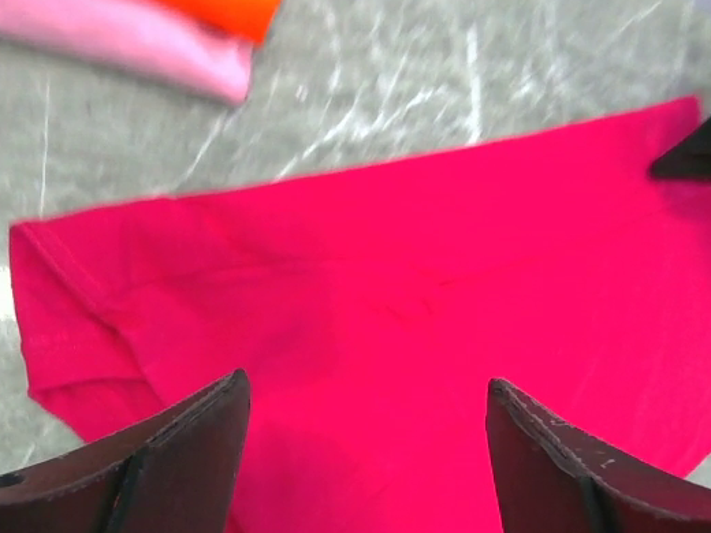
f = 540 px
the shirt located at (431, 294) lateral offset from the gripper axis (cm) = right 3
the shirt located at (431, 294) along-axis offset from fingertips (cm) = 18
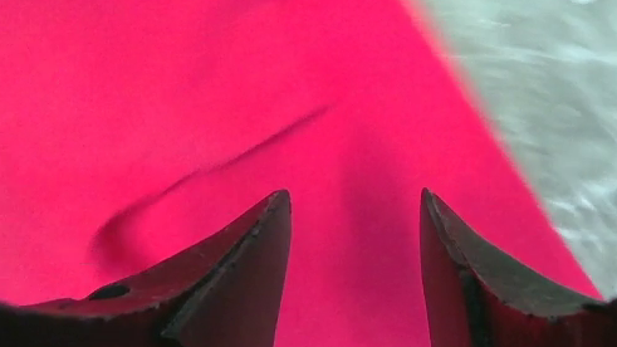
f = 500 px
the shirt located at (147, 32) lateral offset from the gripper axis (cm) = left 8
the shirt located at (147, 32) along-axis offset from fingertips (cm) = 7
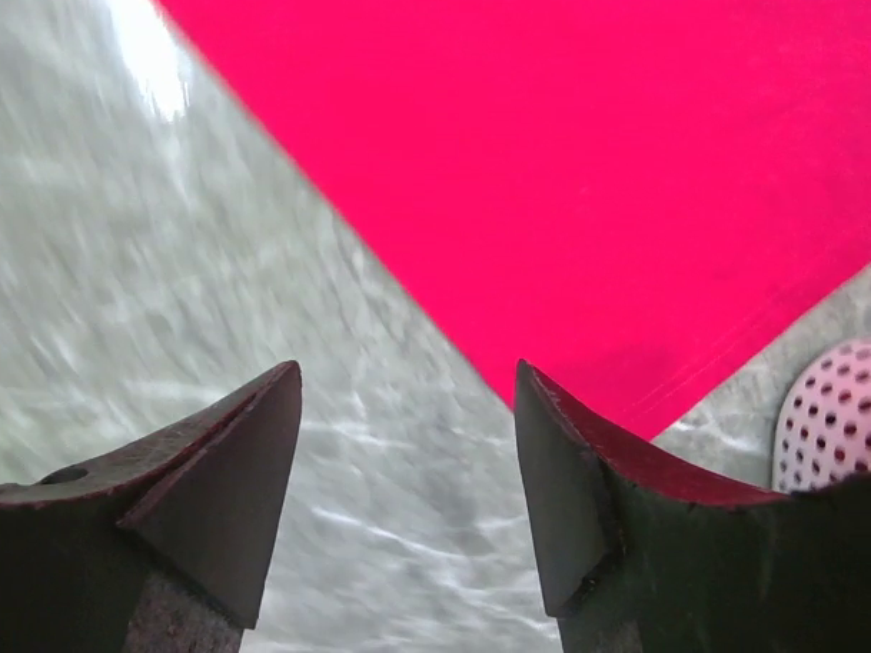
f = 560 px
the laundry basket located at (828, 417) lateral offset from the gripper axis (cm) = right 19
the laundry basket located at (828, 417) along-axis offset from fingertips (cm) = 4
